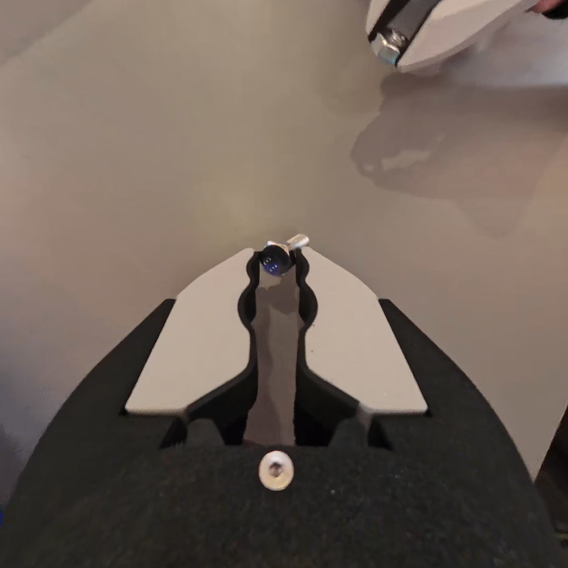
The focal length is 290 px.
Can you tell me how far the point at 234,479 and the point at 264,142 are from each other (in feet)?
0.629

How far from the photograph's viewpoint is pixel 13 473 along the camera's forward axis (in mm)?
144

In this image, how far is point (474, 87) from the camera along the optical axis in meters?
0.210

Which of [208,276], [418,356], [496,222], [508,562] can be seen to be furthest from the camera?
[496,222]

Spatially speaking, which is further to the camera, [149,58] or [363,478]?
[149,58]

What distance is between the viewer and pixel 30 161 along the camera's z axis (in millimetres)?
176

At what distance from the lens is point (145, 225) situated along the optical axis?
0.568ft

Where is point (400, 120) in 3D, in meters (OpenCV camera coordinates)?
(0.084, -0.118, 0.201)

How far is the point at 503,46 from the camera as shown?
0.220m

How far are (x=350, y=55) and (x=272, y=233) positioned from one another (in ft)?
0.512

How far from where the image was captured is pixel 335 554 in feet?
0.138

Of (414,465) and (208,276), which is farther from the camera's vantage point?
(208,276)

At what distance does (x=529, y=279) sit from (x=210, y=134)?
0.748 ft

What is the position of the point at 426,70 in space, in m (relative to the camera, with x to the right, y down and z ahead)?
(0.108, -0.163, 0.211)

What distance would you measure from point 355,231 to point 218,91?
0.138 metres

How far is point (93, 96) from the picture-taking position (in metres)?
0.188

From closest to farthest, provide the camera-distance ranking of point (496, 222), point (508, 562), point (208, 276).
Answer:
point (508, 562), point (208, 276), point (496, 222)

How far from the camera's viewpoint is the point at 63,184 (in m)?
0.175

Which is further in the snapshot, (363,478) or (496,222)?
(496,222)

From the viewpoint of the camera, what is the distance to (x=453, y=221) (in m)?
0.188

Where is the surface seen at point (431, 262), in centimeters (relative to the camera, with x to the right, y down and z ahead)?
(9.4, -1.4, 18.1)

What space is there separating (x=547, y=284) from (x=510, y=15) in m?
0.150
